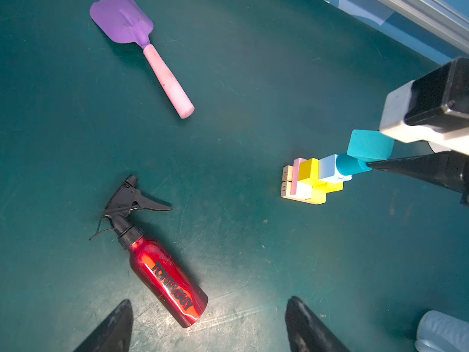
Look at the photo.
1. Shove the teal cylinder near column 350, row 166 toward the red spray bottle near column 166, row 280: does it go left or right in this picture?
Left
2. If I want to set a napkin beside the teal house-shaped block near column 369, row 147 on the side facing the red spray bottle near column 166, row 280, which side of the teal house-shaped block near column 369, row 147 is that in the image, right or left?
Left
